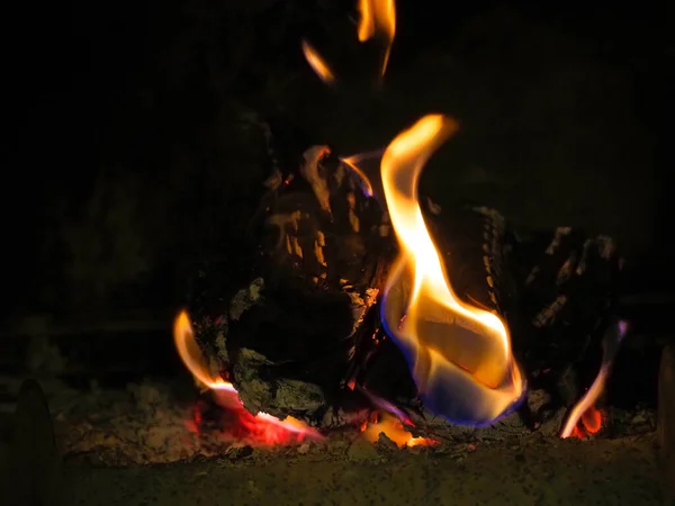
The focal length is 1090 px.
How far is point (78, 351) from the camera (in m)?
0.87
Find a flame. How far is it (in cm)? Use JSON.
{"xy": [432, 306], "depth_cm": 77.4}
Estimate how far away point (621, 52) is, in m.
0.84
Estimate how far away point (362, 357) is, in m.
0.79
